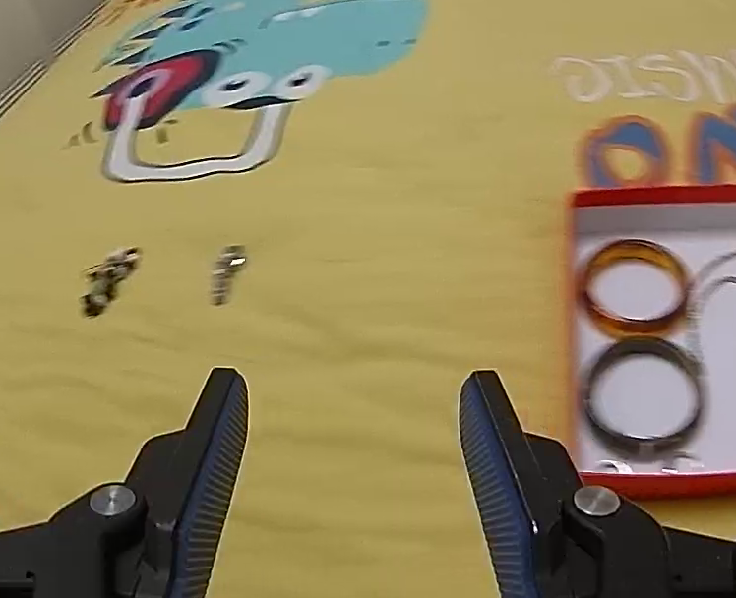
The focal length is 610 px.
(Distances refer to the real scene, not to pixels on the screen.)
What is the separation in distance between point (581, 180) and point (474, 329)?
0.527 ft

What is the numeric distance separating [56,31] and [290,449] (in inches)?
64.70

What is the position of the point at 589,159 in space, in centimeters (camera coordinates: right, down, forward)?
(18.0, -10.9, 45.8)

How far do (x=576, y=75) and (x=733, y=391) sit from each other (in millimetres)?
370

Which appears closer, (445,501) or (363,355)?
(445,501)

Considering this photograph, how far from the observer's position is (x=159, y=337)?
453mm

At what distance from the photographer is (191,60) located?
2.625 ft

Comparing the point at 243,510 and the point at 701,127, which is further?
the point at 701,127

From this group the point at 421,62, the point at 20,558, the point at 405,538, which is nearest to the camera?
the point at 20,558

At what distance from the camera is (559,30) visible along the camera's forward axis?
62.8cm

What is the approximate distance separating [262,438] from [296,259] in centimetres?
15.3

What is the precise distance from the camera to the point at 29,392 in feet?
1.470

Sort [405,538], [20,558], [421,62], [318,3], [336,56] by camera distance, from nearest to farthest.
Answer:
[20,558] < [405,538] < [421,62] < [336,56] < [318,3]

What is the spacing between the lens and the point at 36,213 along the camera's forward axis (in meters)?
0.640

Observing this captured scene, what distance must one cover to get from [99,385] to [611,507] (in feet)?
1.420

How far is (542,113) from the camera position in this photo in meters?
0.517

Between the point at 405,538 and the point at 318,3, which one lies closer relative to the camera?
the point at 405,538

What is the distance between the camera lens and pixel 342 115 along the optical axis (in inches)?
23.09

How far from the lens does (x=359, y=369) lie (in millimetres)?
389

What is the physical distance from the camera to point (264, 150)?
58.3 cm

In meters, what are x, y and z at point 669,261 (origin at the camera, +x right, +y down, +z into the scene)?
(0.200, -0.021, 0.368)

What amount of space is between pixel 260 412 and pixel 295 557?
0.105 metres

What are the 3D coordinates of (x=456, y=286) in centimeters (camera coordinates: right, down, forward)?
(5.9, -0.8, 40.7)
